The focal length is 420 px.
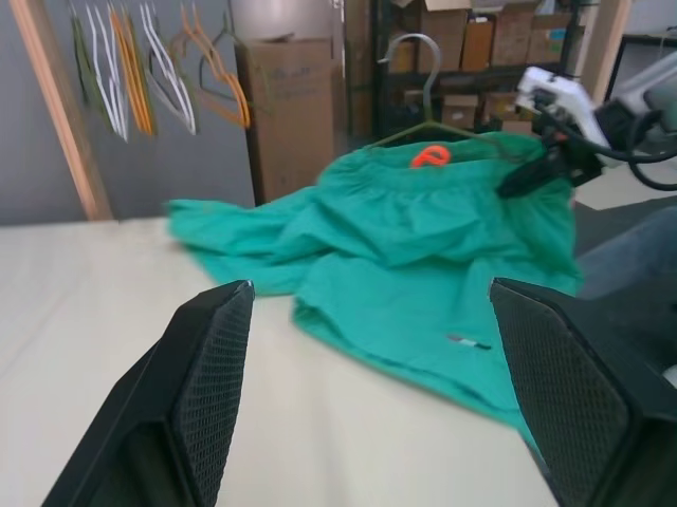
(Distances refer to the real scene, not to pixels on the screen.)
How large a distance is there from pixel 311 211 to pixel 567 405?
1.366ft

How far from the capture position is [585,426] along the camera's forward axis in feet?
0.218

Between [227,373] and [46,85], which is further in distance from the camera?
[46,85]

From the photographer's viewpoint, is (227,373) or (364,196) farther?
(364,196)

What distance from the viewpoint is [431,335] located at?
1.149ft

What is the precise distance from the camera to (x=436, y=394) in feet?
0.970

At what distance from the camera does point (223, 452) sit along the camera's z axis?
0.078m

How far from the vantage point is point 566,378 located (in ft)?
0.233

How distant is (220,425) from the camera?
0.251 feet

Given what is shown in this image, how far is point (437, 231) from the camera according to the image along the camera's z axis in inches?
16.37

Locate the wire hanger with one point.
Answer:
(427, 102)

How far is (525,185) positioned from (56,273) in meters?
0.505

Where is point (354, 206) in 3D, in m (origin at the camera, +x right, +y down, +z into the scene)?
(0.018, -0.054, 0.456)

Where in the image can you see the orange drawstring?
[428,157]

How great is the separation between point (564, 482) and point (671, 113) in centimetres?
39.0

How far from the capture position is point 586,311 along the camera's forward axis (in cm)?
7.5

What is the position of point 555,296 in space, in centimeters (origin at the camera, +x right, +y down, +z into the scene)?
(4.3, 0.8, 8.1)

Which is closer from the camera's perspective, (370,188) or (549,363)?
(549,363)

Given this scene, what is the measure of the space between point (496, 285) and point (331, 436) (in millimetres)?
203
